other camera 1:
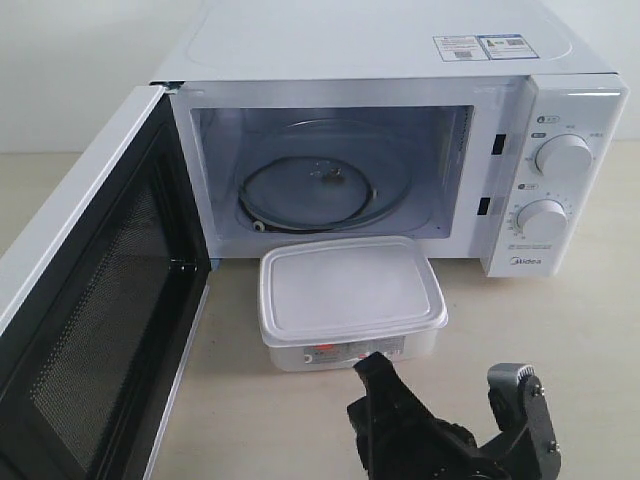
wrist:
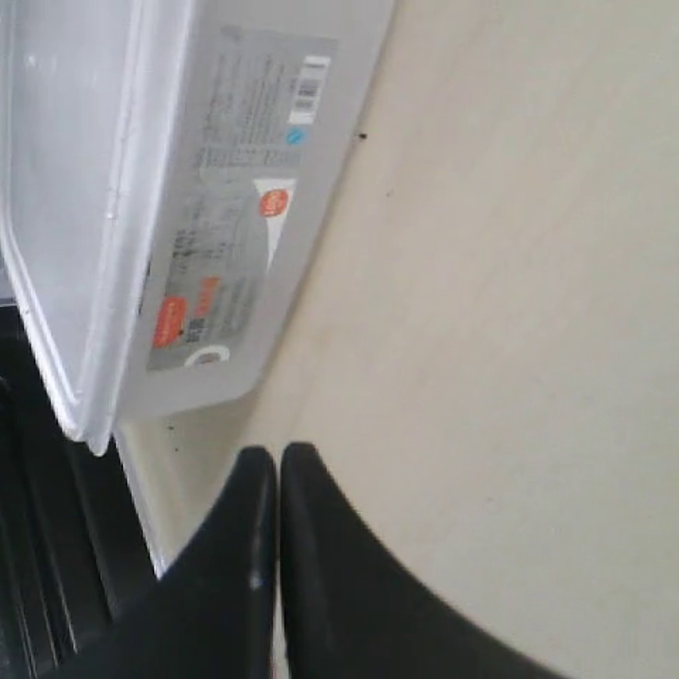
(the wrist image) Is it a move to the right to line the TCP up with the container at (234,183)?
no
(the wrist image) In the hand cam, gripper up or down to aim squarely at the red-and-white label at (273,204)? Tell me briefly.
Head up to aim at the red-and-white label at (273,204).
